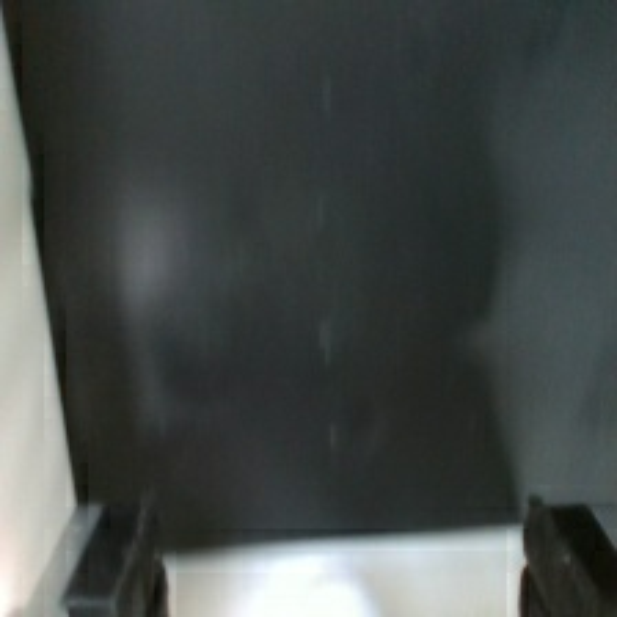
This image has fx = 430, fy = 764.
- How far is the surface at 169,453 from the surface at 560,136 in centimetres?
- 9.2 cm
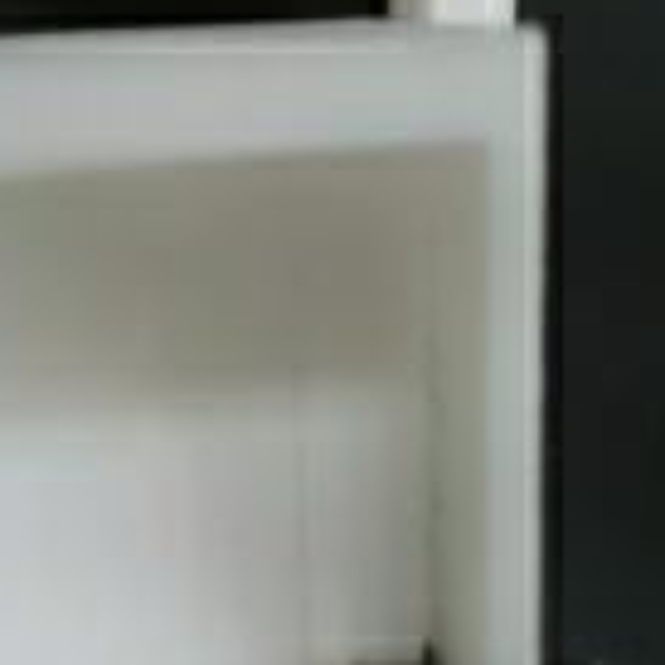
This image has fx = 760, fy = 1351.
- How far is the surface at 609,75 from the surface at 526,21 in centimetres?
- 2.8 cm
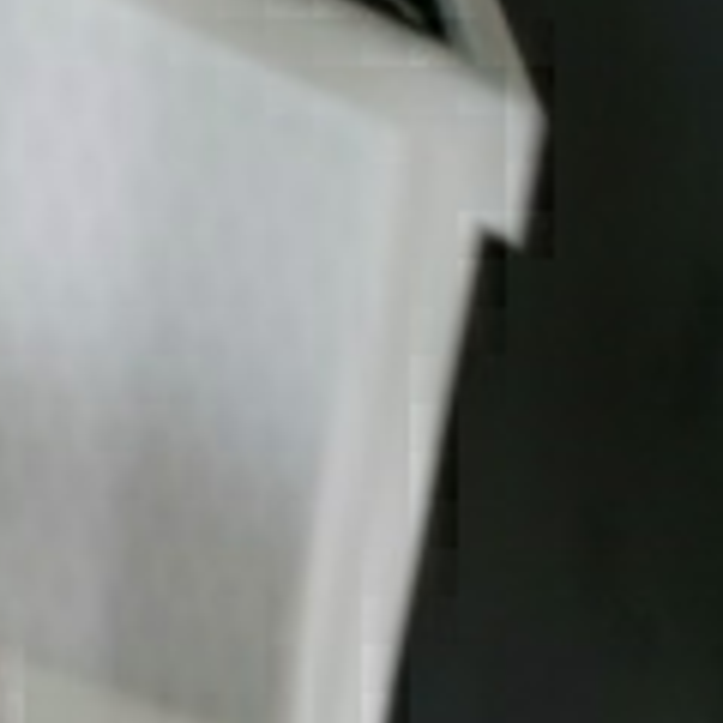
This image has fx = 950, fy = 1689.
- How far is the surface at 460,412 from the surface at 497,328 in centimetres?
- 0.9 cm
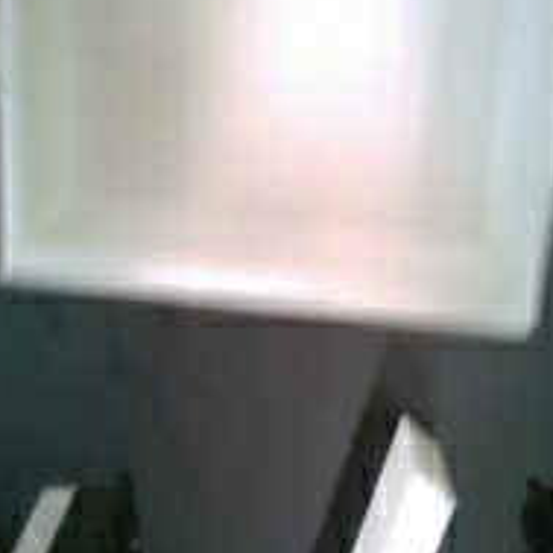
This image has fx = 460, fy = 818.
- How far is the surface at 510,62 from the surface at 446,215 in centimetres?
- 4.7 cm
